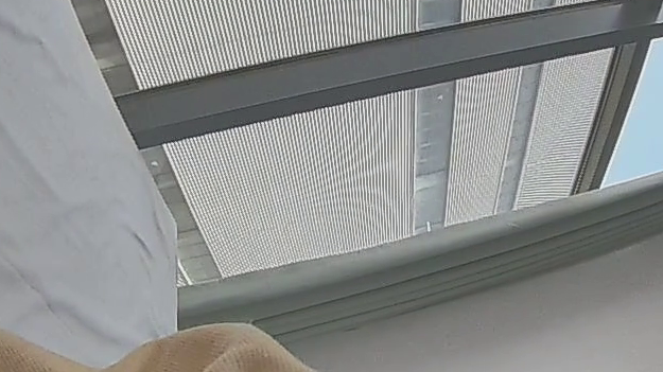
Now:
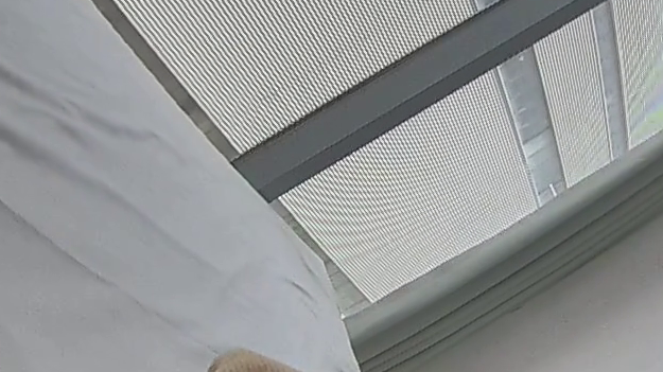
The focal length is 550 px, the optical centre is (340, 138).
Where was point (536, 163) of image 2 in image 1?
[422, 198]
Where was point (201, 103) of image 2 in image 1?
[117, 29]
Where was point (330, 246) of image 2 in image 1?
[199, 210]
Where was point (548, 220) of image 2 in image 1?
[413, 252]
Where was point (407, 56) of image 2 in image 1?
[326, 53]
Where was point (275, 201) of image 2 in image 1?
[151, 149]
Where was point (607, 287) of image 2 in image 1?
[447, 336]
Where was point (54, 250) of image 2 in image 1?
out of view
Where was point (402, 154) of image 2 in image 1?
[290, 145]
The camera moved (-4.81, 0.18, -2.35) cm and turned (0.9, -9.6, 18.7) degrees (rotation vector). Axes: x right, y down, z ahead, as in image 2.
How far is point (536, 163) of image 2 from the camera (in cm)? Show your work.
In image 1: (422, 198)
Lens distortion: small
Corrected for the turn = (422, 198) rotated by (-0.9, 9.6, -18.7) degrees = (535, 163)
Shift in x = 535 - 536 = -1 px, too small to triangulate
Depth ≈ 188.7 cm
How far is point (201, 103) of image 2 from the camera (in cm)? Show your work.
In image 1: (117, 29)
Lens distortion: too large to triangulate
Depth ≈ 144.4 cm
